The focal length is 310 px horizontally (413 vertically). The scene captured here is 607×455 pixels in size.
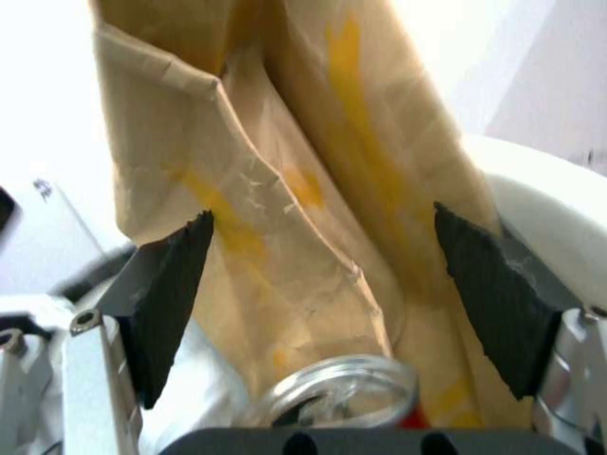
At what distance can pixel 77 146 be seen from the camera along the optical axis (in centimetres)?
71.3

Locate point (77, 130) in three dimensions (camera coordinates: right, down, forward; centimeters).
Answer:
(-51.2, -16.5, 69.1)

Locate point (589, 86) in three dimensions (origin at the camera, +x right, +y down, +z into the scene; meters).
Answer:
(0.354, -0.132, 0.383)

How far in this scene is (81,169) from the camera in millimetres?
739

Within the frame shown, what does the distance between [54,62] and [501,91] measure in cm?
80.9

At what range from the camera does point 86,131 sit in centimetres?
68.2

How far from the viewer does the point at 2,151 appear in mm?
795

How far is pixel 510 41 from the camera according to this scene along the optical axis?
38.6cm

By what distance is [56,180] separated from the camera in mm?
783

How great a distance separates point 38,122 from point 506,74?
3.077 ft

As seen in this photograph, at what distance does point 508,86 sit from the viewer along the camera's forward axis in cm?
40.8

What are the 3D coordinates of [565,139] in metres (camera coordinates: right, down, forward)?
(0.353, -0.090, 0.415)

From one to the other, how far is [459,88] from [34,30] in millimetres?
778

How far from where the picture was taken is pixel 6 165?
0.81 meters

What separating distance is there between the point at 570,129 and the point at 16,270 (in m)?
1.10

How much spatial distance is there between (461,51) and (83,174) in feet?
2.70

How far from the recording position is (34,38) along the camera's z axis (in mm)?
611
